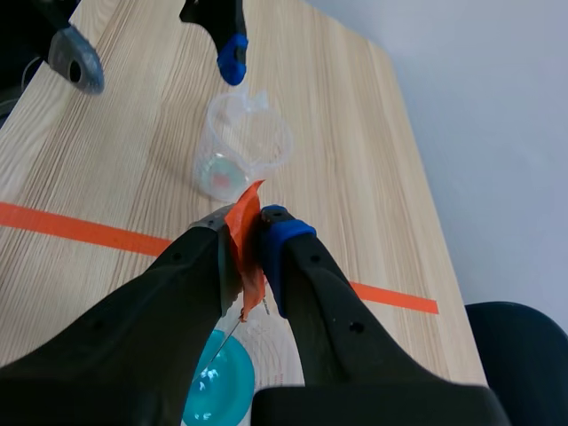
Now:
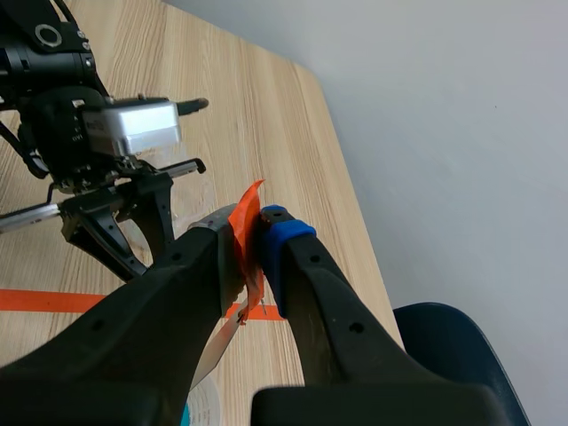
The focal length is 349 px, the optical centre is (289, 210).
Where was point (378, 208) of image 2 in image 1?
[438, 205]
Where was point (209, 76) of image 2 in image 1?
[284, 41]
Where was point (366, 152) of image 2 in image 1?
[433, 142]
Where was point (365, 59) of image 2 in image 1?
[446, 40]
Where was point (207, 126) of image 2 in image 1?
[280, 88]
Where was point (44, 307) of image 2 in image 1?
[111, 243]
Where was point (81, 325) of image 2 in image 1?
on the gripper
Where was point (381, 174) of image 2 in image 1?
[446, 168]
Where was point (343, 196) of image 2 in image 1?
[414, 180]
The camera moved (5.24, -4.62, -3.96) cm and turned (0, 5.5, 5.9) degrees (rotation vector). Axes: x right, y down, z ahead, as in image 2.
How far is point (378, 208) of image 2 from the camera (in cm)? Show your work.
Same point in image 1: (438, 205)
Lens distortion: small
Corrected for the turn = (438, 205) rotated by (0, -5.5, -5.9) degrees = (399, 192)
Shift in x = 399 - 378 = 21 px
Pixels from centre = 399 - 289 = 110 px
Depth = (focal length * move right - pixels from centre * move ahead) / shift = (349 * 5.24 - 110 * (-3.96)) / 21 = (1828.76 - (-435.6)) / 21 = 2264.36 / 21 = 107.8 cm
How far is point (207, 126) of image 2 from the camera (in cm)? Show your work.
Same point in image 1: (280, 88)
Lens distortion: small
Corrected for the turn = (280, 88) rotated by (0, -5.5, -5.9) degrees = (234, 90)
Shift in y = 90 - 126 = -36 px
Pixels from centre = 90 - 210 = -120 px
Depth = (focal length * move down - pixels from centre * move ahead) / shift = (349 * (-4.62) - (-120) * (-3.96)) / (-36) = (-1612.38 - 475.2) / (-36) = -2087.58 / (-36) = 58.0 cm
